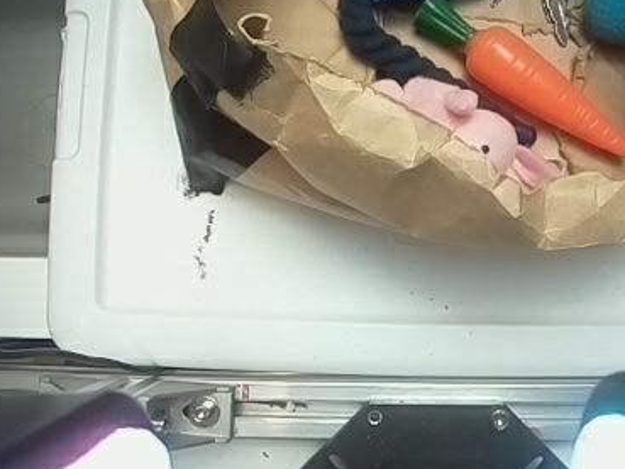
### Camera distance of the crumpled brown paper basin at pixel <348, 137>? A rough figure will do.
18 centimeters

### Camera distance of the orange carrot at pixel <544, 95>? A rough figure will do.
27 centimeters

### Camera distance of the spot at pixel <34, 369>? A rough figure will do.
31 centimeters

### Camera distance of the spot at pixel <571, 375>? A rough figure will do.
28 centimeters

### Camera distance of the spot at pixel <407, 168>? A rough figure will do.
18 centimeters

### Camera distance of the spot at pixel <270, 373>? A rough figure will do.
30 centimeters

